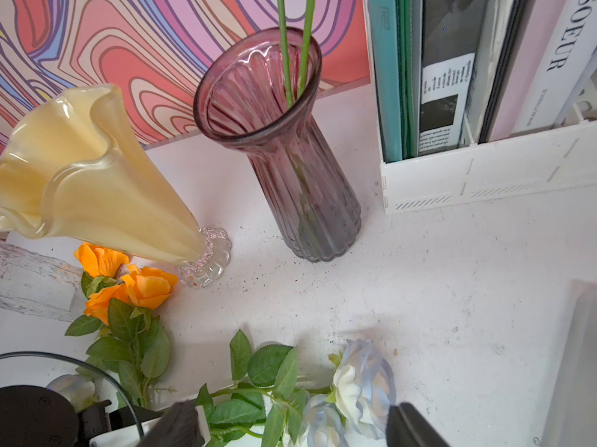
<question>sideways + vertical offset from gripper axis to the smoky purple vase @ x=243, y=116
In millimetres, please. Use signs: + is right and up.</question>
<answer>(-47, 78)</answer>
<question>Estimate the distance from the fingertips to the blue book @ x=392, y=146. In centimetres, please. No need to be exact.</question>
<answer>25</answer>
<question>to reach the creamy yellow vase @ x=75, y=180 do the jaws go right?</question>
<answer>No</answer>
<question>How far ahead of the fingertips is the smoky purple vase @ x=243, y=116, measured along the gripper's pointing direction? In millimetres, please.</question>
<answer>203</answer>
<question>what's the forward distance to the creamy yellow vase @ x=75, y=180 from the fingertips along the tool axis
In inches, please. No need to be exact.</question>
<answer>6</answer>
